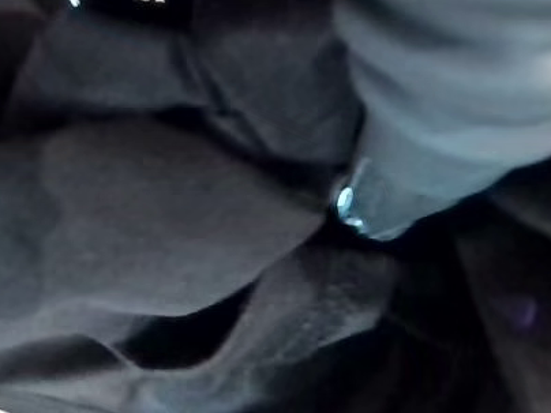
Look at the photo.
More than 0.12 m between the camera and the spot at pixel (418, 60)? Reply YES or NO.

NO

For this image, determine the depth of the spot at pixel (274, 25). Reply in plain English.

The distance between the lens and the spot at pixel (274, 25) is 0.071 m.

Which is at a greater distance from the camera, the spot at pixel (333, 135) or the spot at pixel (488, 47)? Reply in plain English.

Comparing how far the spot at pixel (333, 135) and the spot at pixel (488, 47) are from the camera, the farther is the spot at pixel (333, 135).

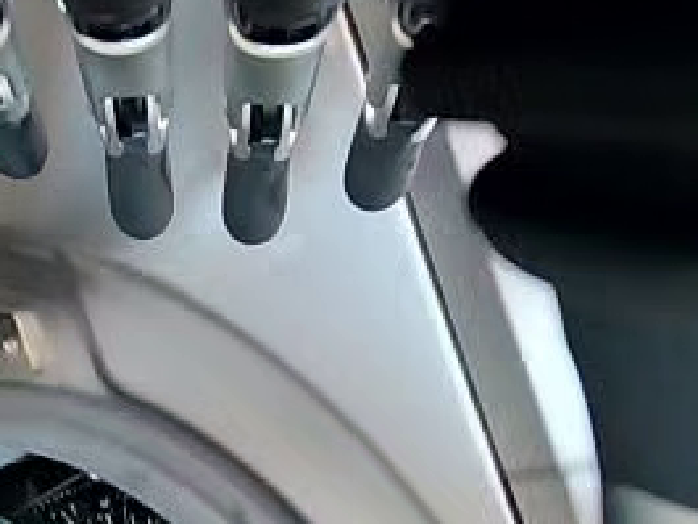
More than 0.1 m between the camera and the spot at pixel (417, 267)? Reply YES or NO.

YES

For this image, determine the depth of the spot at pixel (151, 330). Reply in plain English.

The distance between the lens and the spot at pixel (151, 330) is 0.273 m.

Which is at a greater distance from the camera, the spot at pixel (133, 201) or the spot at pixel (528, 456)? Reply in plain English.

Comparing how far the spot at pixel (133, 201) and the spot at pixel (528, 456) are from the camera, the farther is the spot at pixel (528, 456).

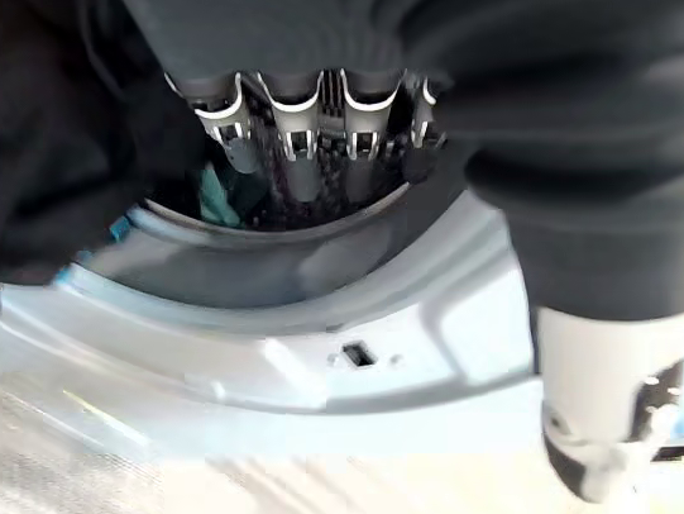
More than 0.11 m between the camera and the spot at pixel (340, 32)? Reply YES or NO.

NO

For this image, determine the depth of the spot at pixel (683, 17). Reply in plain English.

The distance between the lens and the spot at pixel (683, 17) is 0.042 m.

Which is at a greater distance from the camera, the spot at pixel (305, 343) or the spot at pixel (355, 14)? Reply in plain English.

Comparing how far the spot at pixel (305, 343) and the spot at pixel (355, 14) are from the camera, the farther is the spot at pixel (305, 343).

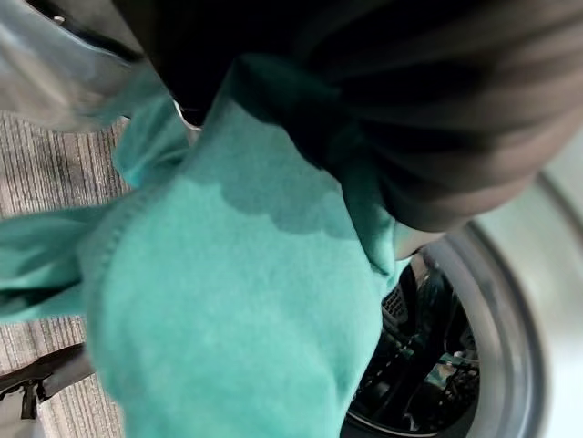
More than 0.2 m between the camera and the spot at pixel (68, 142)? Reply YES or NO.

YES

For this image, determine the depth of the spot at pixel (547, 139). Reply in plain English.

The distance between the lens and the spot at pixel (547, 139) is 0.055 m.

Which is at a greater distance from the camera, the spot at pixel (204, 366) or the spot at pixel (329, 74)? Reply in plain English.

Comparing how far the spot at pixel (204, 366) and the spot at pixel (329, 74) are from the camera, the farther is the spot at pixel (204, 366).

